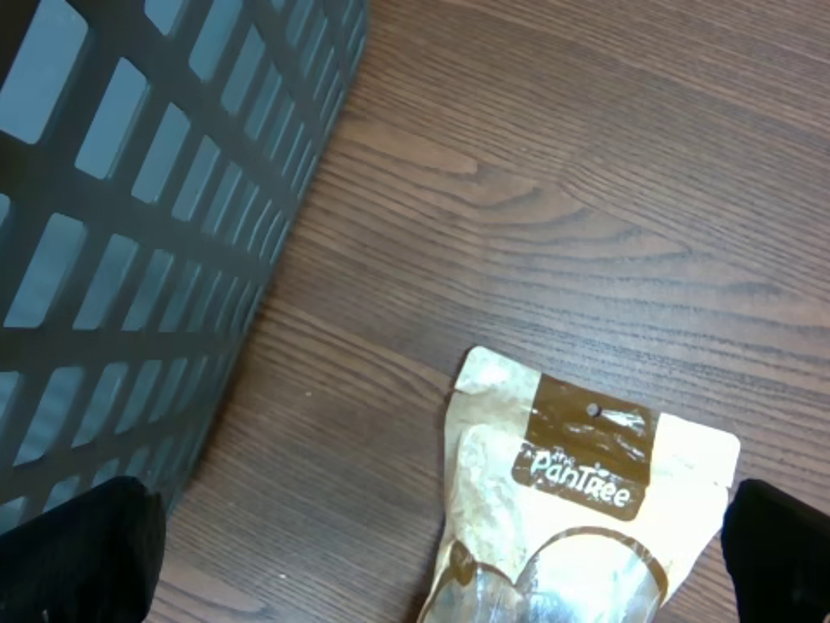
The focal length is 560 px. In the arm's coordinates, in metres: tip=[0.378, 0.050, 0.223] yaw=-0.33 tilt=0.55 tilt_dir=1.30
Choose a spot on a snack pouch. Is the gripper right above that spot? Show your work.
Snack pouch: at (588, 478)
Spot straight below the gripper: (436, 411)
Offset right in the picture ~ 0.082 m
Offset up in the picture ~ -0.033 m
Picture right, in the arm's axes = (cos(yaw), sin(yaw)) = (cos(-0.33), sin(-0.33)) = (0.946, -0.324)
Picture up, in the arm's axes = (-sin(yaw), cos(yaw)) = (0.324, 0.946)
Move = offset right * picture right + offset up * picture up = 0.082 * (0.946, -0.324) + (-0.033) * (0.324, 0.946) = (0.067, -0.058) m
Goal = tip + move = (0.378, 0.050) + (0.067, -0.058) = (0.445, -0.008) m
Distance to move = sqrt(0.067**2 + (-0.058)**2) = 0.089 m
Lined up (within 0.02 m)? 0.089 >= 0.02, so no
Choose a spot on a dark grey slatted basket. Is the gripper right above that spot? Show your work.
Dark grey slatted basket: at (101, 128)
Spot straight below the gripper: (436, 411)
Offset right in the picture ~ -0.072 m
Offset up in the picture ~ 0.077 m
Picture right, in the arm's axes = (cos(yaw), sin(yaw)) = (cos(-0.33), sin(-0.33)) = (0.946, -0.324)
Picture up, in the arm's axes = (-sin(yaw), cos(yaw)) = (0.324, 0.946)
Move = offset right * picture right + offset up * picture up = -0.072 * (0.946, -0.324) + 0.077 * (0.324, 0.946) = (-0.043, 0.096) m
Goal = tip + move = (0.378, 0.050) + (-0.043, 0.096) = (0.335, 0.146) m
Distance to move = sqrt((-0.043)**2 + 0.096**2) = 0.105 m
Lined up (within 0.02 m)? 0.105 >= 0.02, so no
